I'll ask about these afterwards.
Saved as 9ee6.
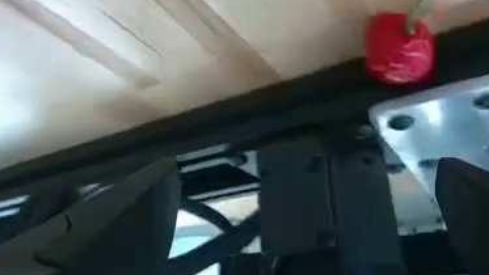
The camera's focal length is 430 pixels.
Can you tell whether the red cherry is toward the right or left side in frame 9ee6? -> right
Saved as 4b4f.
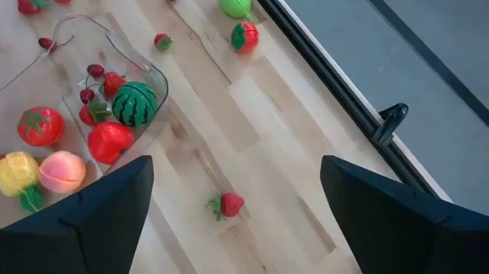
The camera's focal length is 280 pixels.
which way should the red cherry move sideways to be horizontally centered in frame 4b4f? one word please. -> right
